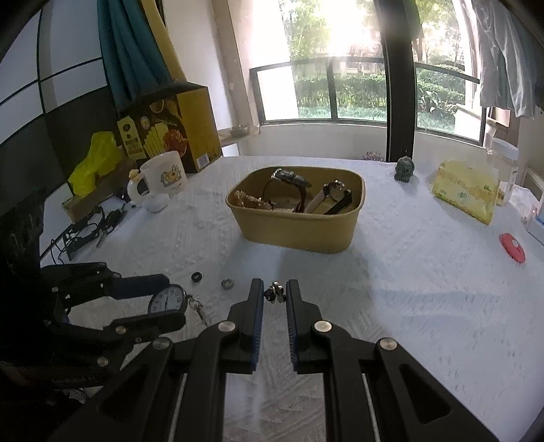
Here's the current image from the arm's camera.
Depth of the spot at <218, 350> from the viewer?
Its depth is about 2.5 in.

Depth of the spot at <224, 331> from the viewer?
Its depth is about 2.9 in.

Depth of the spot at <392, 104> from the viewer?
Its depth is about 16.6 in.

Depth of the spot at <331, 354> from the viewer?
Its depth is about 2.4 in.

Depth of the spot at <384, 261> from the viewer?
Its depth is about 8.2 in.

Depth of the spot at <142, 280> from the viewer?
Its depth is about 5.9 in.

